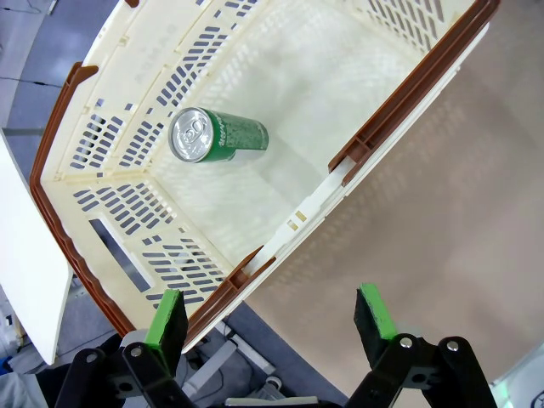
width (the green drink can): 46 mm.
